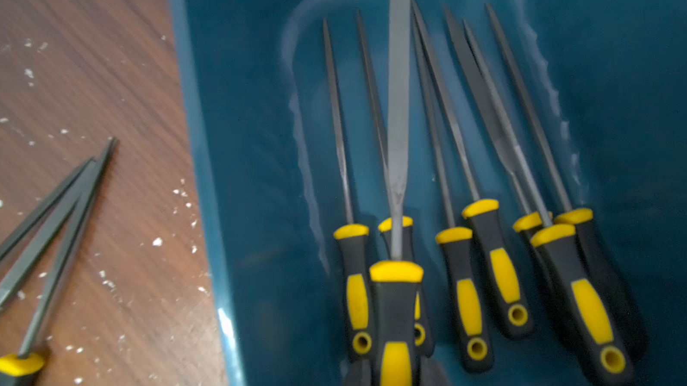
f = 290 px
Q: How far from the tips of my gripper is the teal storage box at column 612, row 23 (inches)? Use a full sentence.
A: The straight-line distance between the gripper tips and the teal storage box is 5.8 inches.
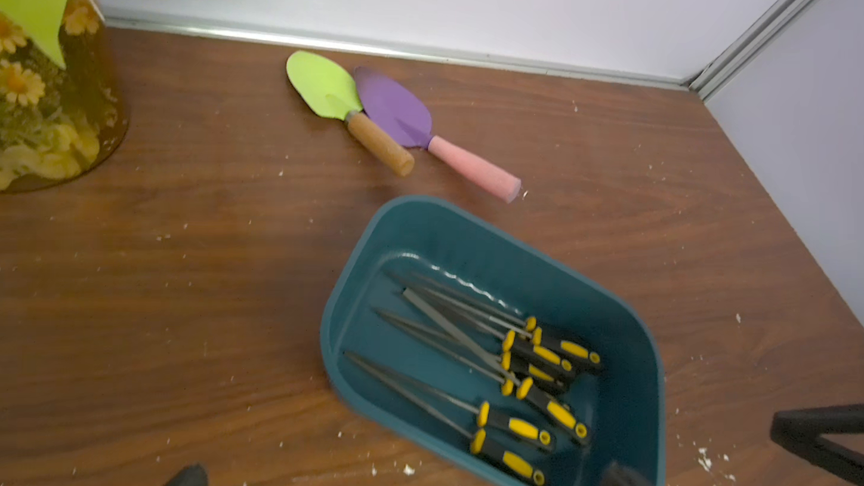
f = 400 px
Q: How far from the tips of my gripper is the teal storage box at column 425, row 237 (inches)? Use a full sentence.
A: The straight-line distance between the gripper tips and the teal storage box is 10.0 inches.
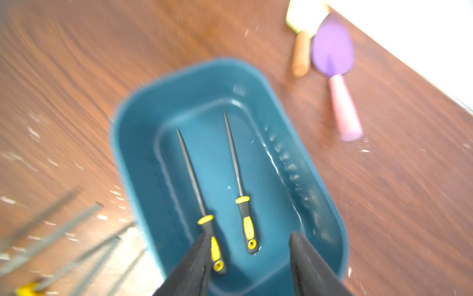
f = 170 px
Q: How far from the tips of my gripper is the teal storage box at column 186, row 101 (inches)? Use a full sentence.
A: The straight-line distance between the gripper tips and the teal storage box is 6.9 inches.
